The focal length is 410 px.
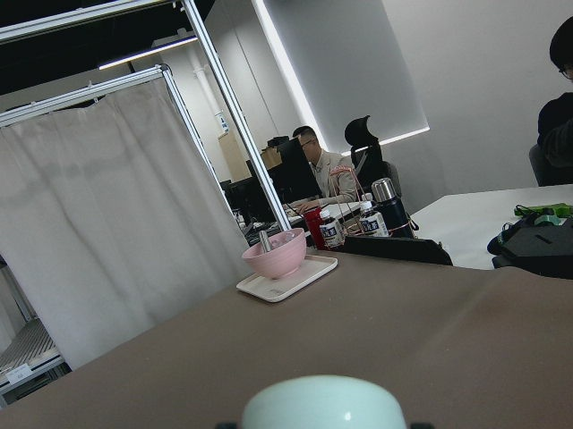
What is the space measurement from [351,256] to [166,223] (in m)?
1.03

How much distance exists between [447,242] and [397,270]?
39.4cm

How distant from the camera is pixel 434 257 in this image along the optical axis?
85.6 cm

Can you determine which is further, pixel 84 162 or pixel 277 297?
pixel 84 162

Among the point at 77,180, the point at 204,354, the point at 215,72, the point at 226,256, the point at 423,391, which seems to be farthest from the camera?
the point at 226,256

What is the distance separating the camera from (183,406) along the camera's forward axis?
716 millimetres

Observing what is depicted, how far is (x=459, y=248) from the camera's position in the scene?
44.69 inches

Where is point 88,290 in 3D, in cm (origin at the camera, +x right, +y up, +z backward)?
(-83.8, -32.8, -173.9)

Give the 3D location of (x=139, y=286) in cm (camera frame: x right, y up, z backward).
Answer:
(-65.2, -32.3, -181.8)

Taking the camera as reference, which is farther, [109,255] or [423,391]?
[109,255]

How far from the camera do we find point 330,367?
0.64 metres

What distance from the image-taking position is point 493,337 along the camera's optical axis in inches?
21.53

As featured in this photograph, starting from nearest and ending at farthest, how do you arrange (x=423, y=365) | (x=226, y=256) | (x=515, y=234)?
(x=423, y=365) < (x=515, y=234) < (x=226, y=256)

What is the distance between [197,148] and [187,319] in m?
0.98

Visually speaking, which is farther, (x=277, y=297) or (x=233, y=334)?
(x=277, y=297)

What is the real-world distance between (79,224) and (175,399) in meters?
1.21

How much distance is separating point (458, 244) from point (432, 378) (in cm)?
72.2

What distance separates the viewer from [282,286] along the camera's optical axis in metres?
1.11

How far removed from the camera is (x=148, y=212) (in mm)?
1846

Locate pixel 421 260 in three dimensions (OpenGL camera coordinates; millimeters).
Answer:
(288, -102, -894)

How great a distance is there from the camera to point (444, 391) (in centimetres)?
48.9

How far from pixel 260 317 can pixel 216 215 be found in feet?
3.43

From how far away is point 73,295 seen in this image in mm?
1717
